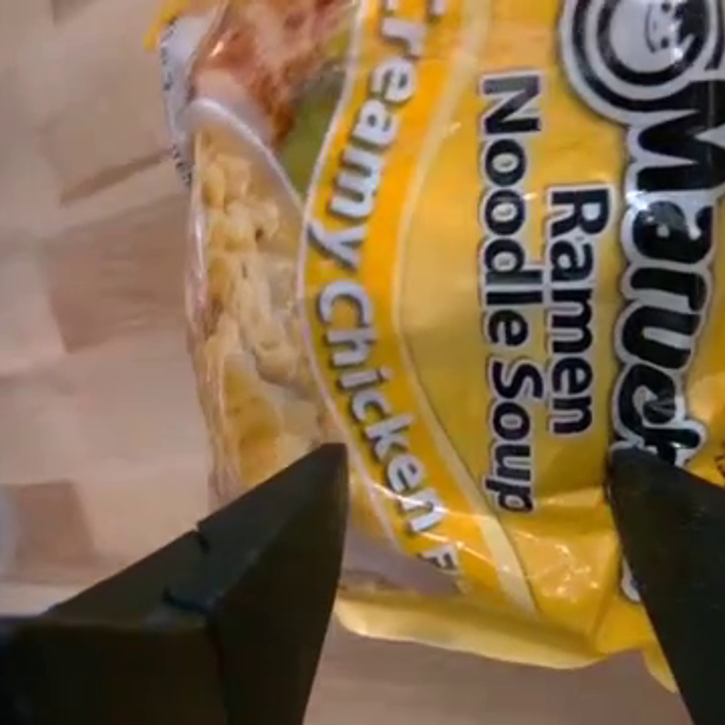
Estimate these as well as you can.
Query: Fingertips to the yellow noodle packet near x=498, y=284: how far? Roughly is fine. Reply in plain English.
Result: From the fingertips, the distance to the yellow noodle packet near x=498, y=284 comes to 33 millimeters.
